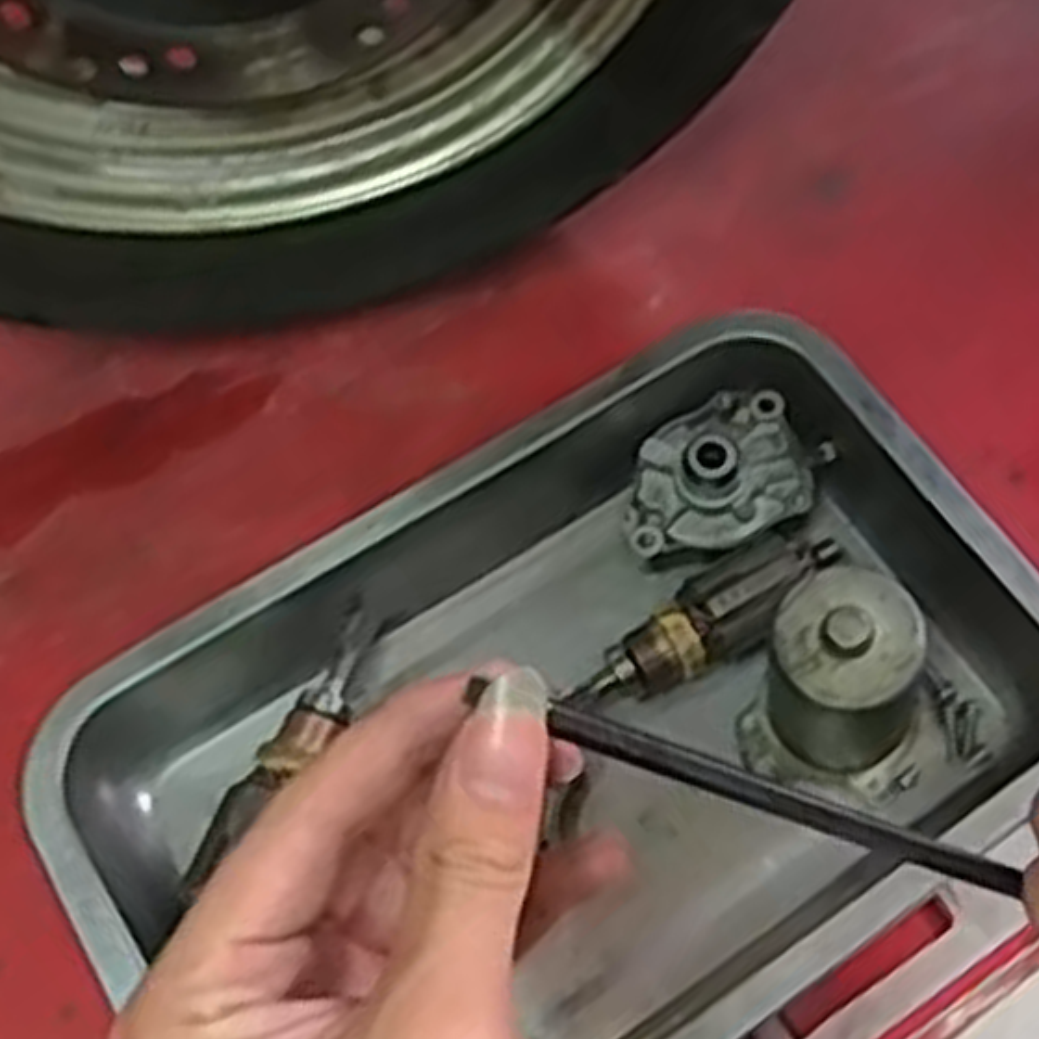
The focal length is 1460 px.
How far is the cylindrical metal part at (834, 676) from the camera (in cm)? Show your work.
Edges: (873, 567), (804, 781)
Physical size ≈ 7.4 cm
Size in the image = √((873 − 804)² + (781 − 567)²) = 225 px
Distance from the camera = focal length × physical size ÷ size in the image = 1460 × 7.4 ÷ 225 = 48.0 cm
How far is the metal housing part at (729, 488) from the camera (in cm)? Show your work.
Edges: (628, 544), (831, 443)
Physical size ≈ 8.4 cm
Size in the image = √((831 − 628)² + (544 − 443)²) = 227 px
Distance from the camera = focal length × physical size ÷ size in the image = 1460 × 8.4 ÷ 227 = 54.0 cm
